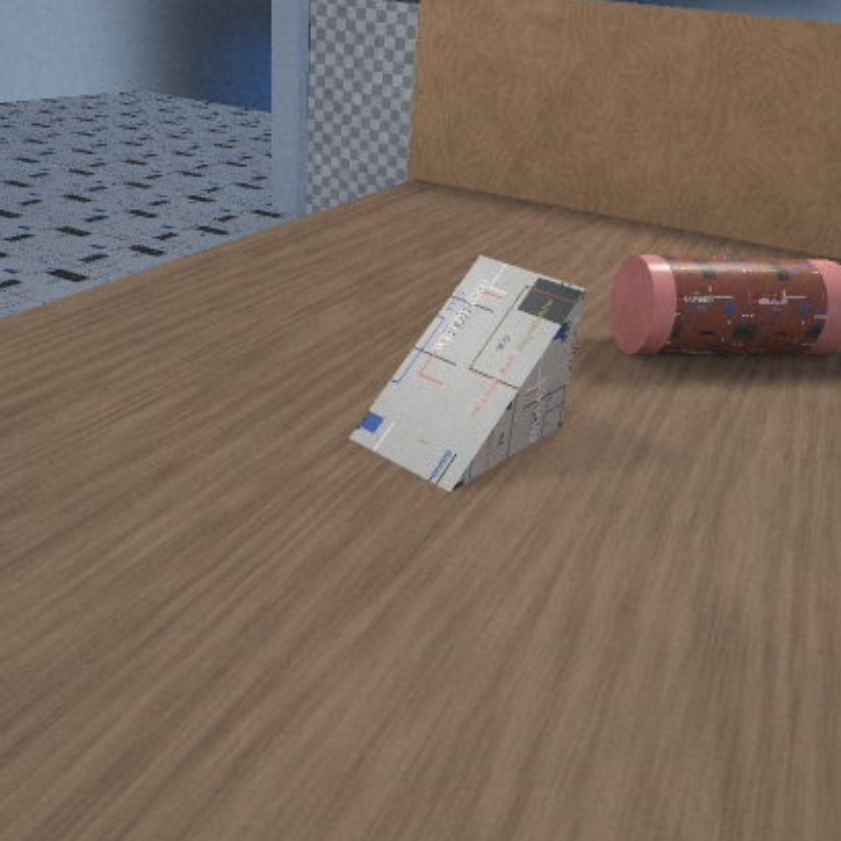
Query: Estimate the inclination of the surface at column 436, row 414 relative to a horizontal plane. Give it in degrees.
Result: 39
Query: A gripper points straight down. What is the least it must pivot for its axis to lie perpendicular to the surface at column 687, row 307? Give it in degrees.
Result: 72
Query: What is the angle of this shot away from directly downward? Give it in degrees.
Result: 62
